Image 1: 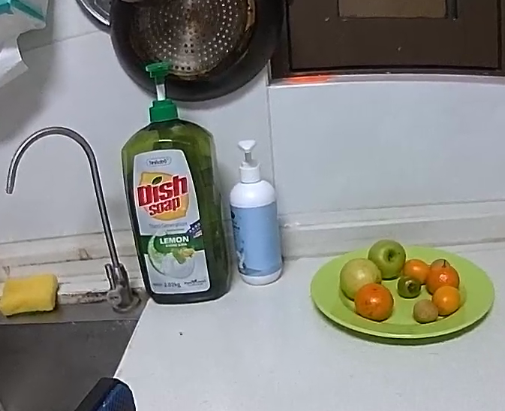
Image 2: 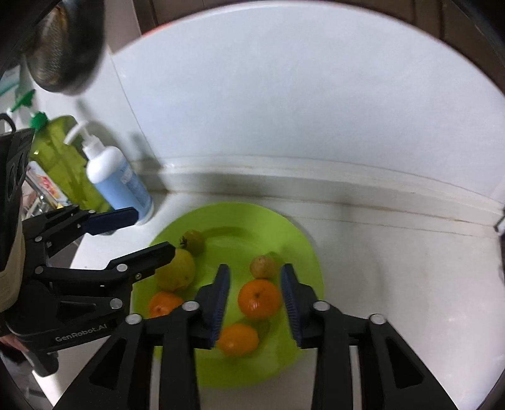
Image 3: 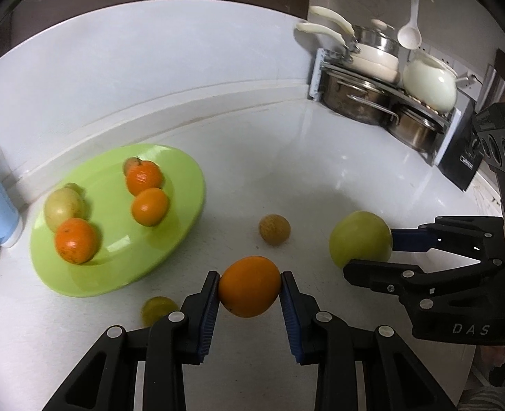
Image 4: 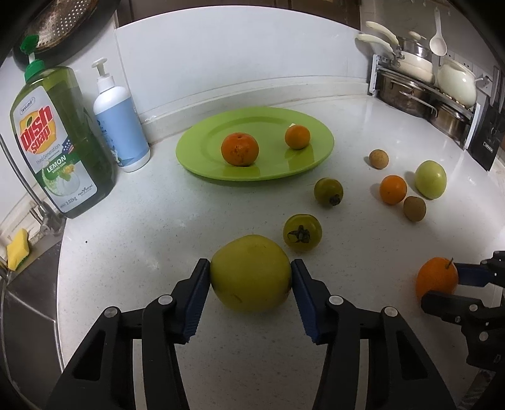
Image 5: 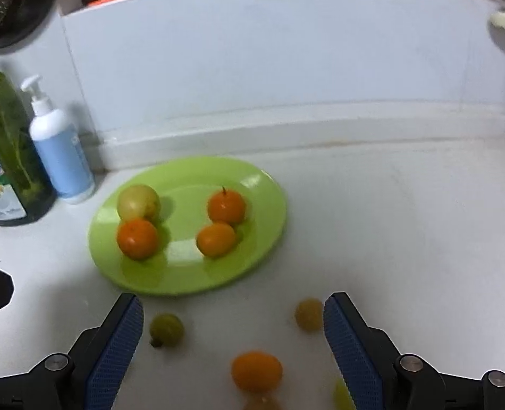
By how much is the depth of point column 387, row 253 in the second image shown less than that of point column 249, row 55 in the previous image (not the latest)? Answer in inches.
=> 3.6
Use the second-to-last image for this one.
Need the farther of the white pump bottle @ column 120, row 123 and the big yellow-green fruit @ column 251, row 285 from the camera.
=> white pump bottle
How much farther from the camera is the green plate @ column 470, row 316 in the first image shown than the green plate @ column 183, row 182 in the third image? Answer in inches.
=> 8.9
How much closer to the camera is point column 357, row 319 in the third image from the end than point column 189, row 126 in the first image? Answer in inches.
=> 16.0
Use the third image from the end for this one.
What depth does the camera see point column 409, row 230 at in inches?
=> 5.3
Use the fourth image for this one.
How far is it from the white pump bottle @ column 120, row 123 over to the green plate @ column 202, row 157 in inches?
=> 5.2
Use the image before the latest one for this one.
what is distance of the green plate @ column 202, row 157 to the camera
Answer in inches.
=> 9.0
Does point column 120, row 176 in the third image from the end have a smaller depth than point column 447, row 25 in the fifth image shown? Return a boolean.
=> true
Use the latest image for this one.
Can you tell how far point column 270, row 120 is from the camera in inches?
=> 17.8
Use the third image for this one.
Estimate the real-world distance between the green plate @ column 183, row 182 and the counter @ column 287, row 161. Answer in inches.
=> 5.8
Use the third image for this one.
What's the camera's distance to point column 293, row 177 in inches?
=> 10.4
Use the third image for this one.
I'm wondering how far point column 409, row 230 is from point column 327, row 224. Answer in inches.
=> 3.5
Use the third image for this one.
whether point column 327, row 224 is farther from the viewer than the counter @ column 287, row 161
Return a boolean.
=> false
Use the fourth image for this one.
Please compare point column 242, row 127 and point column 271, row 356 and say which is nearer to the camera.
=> point column 271, row 356
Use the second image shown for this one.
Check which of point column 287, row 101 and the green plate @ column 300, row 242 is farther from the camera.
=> green plate @ column 300, row 242
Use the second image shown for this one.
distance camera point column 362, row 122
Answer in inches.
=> 6.6
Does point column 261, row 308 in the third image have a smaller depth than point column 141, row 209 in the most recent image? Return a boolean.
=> true
